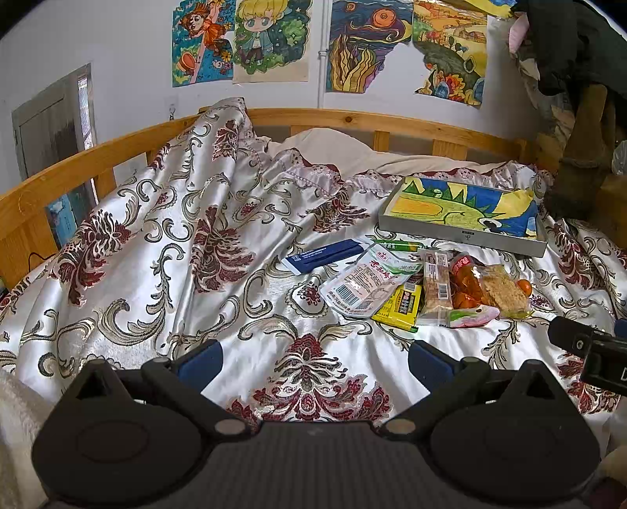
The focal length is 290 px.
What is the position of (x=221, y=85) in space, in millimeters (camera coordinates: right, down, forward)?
(-323, -637, 805)

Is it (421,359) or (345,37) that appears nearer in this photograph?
(421,359)

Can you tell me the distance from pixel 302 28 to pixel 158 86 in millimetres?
569

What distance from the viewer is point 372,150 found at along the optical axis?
79.4 centimetres

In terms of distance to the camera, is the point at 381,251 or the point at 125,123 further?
the point at 125,123

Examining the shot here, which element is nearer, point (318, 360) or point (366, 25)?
point (318, 360)

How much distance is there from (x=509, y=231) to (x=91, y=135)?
1585mm

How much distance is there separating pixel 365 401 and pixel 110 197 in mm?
444

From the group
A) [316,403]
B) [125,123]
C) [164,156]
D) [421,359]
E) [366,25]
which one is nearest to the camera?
[421,359]

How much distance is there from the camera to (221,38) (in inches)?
27.66

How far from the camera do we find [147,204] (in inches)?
16.83

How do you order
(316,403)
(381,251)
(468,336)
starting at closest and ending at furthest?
(316,403) < (468,336) < (381,251)

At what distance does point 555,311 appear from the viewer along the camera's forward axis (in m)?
0.343

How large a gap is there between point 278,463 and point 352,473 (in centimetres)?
1.4

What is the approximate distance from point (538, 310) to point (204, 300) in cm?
49.1

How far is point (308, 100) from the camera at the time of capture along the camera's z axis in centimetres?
82.1

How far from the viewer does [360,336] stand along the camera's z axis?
325mm

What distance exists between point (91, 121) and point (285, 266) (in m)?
1.256

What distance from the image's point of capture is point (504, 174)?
0.679m

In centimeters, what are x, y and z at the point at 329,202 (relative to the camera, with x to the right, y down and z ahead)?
(2.8, -14.6, 59.8)

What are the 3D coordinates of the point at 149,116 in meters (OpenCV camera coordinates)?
(-0.647, -0.606, 0.876)

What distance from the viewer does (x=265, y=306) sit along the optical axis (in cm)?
35.5

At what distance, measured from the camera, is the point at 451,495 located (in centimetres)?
3.6
